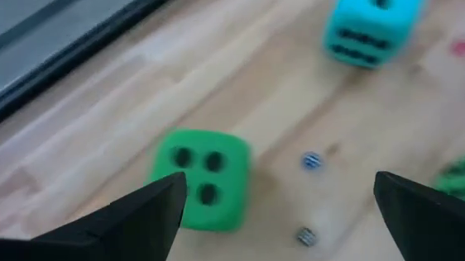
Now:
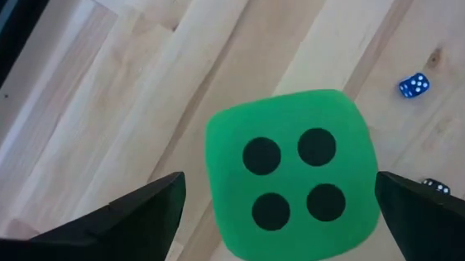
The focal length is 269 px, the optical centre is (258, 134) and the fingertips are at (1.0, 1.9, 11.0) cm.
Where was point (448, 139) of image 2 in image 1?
[326, 204]
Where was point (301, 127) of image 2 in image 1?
[212, 149]
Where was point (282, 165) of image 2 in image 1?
[193, 165]
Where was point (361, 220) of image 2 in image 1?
[225, 212]
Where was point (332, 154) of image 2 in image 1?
[221, 169]
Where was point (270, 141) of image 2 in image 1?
[193, 151]
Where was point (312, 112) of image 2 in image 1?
[223, 144]
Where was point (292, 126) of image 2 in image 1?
[208, 147]
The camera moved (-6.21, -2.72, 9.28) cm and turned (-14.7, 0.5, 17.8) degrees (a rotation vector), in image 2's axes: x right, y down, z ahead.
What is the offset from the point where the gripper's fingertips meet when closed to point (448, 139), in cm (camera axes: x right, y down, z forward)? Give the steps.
In image 1: (326, 204)
Lens distortion: small
Corrected for the turn = (326, 204) rotated by (14.7, -0.5, -17.8) degrees = (329, 112)
Shift in x = 329 − 448 = -119 px
Pixels from centre = 329 − 258 = 71 px
Depth = (focal length × move right − pixels from centre × move ahead) / shift = (269 × (-6.21) − 71 × 9.28) / (-119) = (-1670.49 − 658.88) / (-119) = -2329.37 / (-119) = 19.6 cm
Right of the camera ≈ 14.0 cm
Down from the camera ≈ 0.4 cm
Offset = (right, down, depth) − fingertips = (14.0, 0.4, 19.6) − (1.0, 1.9, 11.0) = (13.0, -1.5, 8.6) cm
Between the fingers? no
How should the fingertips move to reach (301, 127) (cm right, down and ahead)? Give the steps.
In image 1: (212, 149)
Lens distortion: small
Corrected for the turn = (212, 149) rotated by (14.7, -0.5, -17.8) degrees = (205, 94)
Shift in x = 205 − 301 = -96 px
Pixels from centre = 205 − 258 = -53 px
Depth = (focal length × move right − pixels from centre × move ahead) / shift = (269 × (-6.21) − (-53) × 9.28) / (-96) = (-1670.49 − (-491.84)) / (-96) = -1178.65 / (-96) = 12.3 cm
Right of the camera = (x − centre x) × depth / focal length = (301 − 258) × 12.3 / 269 = 2.0 cm
Down from the camera = (y − centre y) × depth / focal length = (127 − 134) × 12.3 / 269 = -0.3 cm
Offset = (right, down, depth) − fingertips = (2.0, -0.3, 12.3) − (1.0, 1.9, 11.0) = (1.0, -2.2, 1.3) cm
Between the fingers? no
